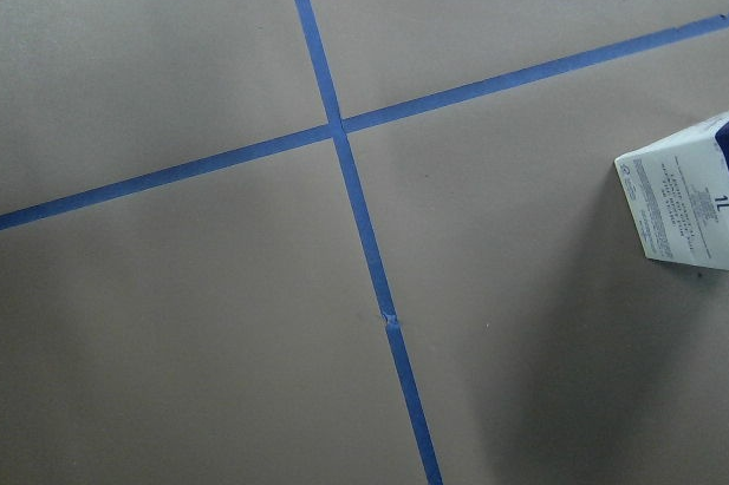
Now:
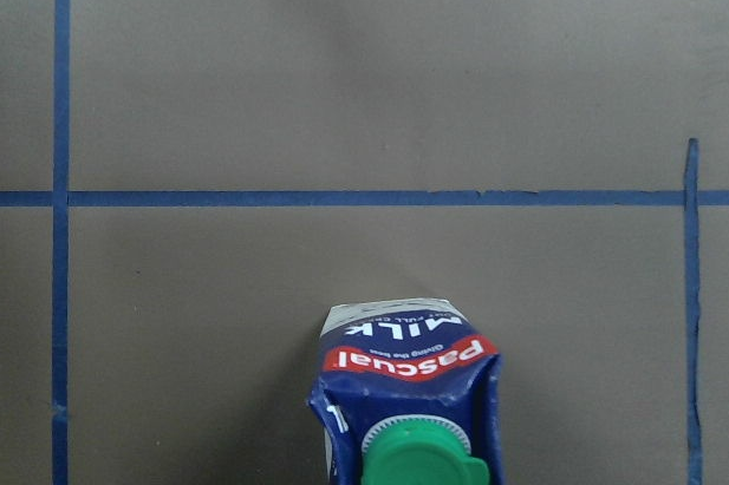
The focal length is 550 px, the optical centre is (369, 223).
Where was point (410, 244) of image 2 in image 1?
[672, 82]
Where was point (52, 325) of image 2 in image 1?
[362, 244]
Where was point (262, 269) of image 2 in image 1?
[540, 142]
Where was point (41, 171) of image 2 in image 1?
[313, 108]
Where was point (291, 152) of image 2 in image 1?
[538, 26]
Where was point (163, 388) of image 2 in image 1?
[479, 275]
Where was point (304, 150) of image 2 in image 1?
[549, 21]
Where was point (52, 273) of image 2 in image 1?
[349, 198]
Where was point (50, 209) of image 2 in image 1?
[330, 141]
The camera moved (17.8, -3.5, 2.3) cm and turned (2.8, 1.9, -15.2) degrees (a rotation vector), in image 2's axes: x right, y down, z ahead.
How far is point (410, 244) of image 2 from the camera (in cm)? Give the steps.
In image 1: (672, 82)
Lens distortion: small
Without the rotation = (672, 82) rotated by (-2.8, -1.9, 15.2) degrees = (669, 192)
Disparity in x = 669 - 410 = 259 px
Pixels from centre = 669 - 369 = 300 px
Depth = (focal length * move right - pixels from centre * move ahead) / disparity = (550 * 17.8 - 300 * 2.3) / 259 = (9790 - 690) / 259 = 9100 / 259 = 35.1 cm
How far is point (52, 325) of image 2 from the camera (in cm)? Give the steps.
In image 1: (362, 244)
Lens distortion: small
Without the rotation = (362, 244) rotated by (-2.8, -1.9, 15.2) degrees = (335, 266)
Disparity in x = 335 - 52 = 283 px
Pixels from centre = 335 - 369 = -34 px
Depth = (focal length * move right - pixels from centre * move ahead) / disparity = (550 * 17.8 - (-34) * 2.3) / 283 = (9790 - (-78.2)) / 283 = 9868.2 / 283 = 34.9 cm
